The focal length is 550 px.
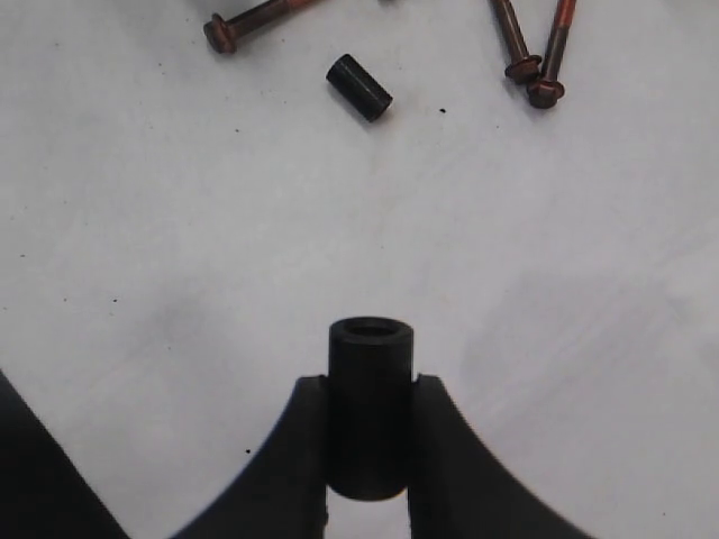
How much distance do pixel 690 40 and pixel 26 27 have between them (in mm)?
381

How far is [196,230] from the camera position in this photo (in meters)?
0.296

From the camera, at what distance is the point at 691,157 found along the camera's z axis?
0.334 meters

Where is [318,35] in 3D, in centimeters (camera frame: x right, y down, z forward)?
(-2.5, -11.8, 31.1)

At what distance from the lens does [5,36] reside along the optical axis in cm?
29.0

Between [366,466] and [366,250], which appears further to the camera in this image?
[366,250]

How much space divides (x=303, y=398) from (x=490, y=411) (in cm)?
23.0

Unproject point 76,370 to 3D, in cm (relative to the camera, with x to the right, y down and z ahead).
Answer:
(-14.7, 6.4, 28.4)

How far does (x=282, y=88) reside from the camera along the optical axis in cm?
30.7

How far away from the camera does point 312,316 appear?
300 millimetres

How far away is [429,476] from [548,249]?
260 mm

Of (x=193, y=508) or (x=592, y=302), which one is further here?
(x=592, y=302)

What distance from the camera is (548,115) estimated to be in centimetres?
32.5

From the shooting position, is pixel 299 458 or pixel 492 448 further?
pixel 492 448

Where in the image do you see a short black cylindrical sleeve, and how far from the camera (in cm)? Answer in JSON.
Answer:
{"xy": [371, 350], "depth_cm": 10.4}

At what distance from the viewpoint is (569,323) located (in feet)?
1.042

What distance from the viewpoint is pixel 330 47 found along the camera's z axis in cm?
31.2

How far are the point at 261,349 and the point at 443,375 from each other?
0.101 meters
